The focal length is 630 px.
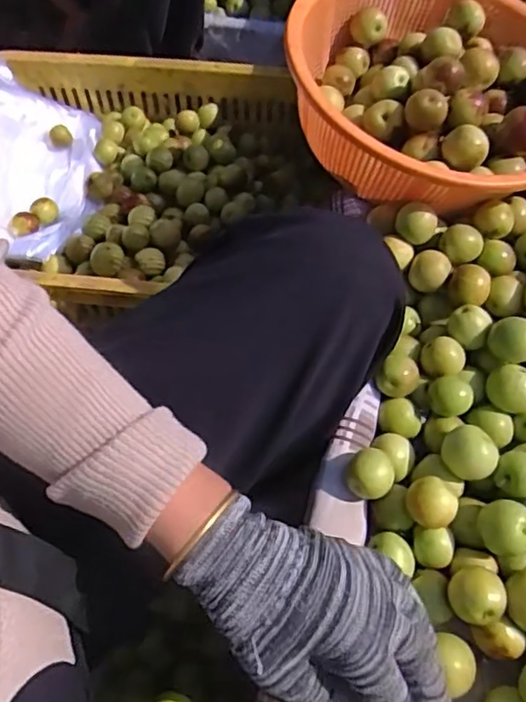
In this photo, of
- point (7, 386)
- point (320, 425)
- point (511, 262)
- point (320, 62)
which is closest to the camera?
point (7, 386)

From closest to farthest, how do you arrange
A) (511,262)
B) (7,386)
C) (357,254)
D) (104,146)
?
(7,386) < (357,254) < (511,262) < (104,146)

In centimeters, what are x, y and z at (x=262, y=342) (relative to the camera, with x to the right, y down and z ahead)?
(-0.1, -0.5, 39.3)

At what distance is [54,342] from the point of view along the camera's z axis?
0.33 m

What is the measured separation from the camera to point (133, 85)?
0.88 meters

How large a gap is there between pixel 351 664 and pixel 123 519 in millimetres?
127

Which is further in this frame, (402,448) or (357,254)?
(402,448)

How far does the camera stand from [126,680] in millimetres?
609

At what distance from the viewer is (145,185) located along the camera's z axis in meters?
0.80

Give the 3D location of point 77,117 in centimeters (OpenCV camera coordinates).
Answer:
(-26.3, -33.0, 86.5)

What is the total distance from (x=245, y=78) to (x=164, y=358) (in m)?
0.58

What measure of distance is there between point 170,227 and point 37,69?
36.0 cm

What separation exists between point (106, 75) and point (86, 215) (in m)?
0.24

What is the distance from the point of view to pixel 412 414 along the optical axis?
465 millimetres

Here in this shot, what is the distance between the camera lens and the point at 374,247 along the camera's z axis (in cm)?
40.5

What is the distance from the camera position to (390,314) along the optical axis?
0.41 metres

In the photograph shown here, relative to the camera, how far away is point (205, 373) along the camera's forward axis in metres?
0.40

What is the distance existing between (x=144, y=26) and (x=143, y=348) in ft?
2.41

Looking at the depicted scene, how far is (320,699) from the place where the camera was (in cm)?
30.9

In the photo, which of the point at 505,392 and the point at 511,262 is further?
the point at 511,262

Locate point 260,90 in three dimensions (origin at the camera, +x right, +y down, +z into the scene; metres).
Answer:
(-0.004, -0.361, 0.857)

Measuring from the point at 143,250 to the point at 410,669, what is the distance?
1.700 ft
